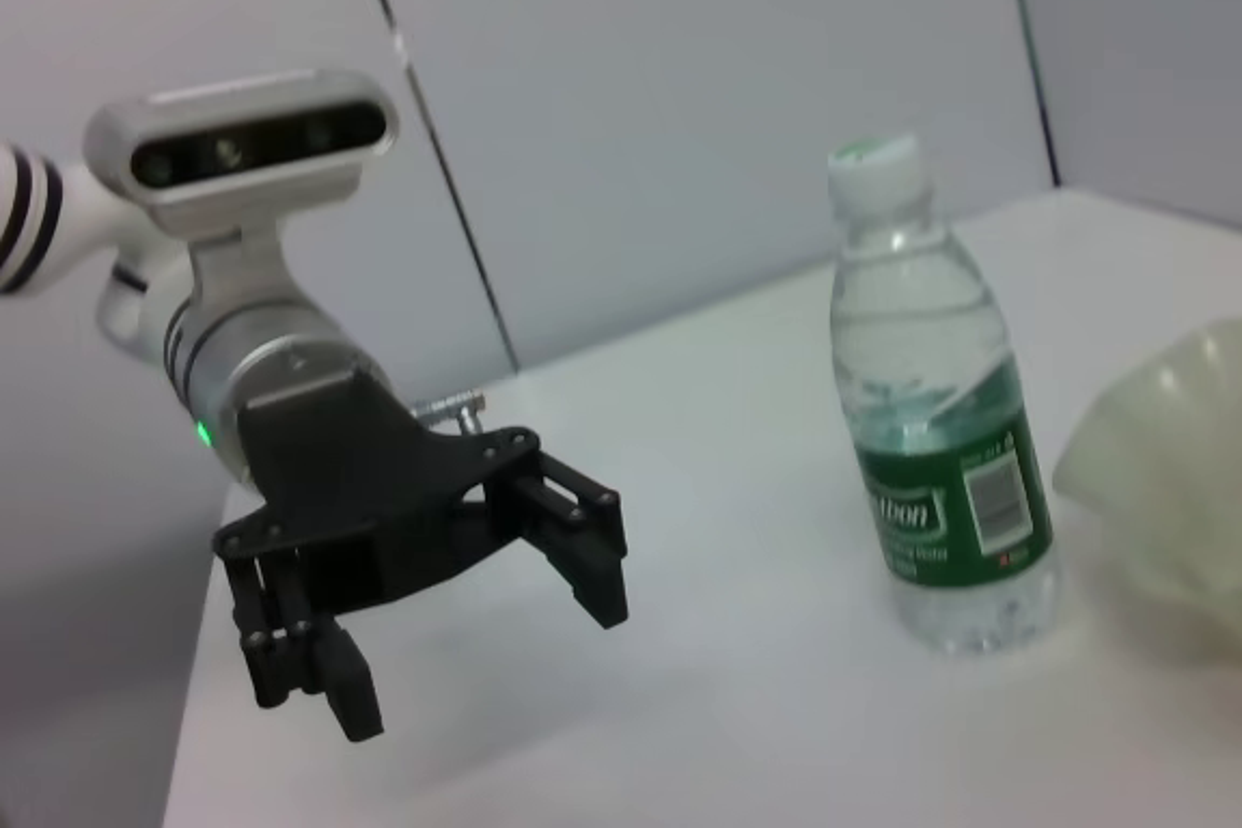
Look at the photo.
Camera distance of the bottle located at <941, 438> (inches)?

16.2 in

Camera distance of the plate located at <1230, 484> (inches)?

18.8 in

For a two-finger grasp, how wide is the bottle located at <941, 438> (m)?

0.057 m

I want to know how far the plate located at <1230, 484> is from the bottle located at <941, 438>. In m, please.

0.136 m

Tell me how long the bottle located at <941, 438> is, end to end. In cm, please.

17.9 cm

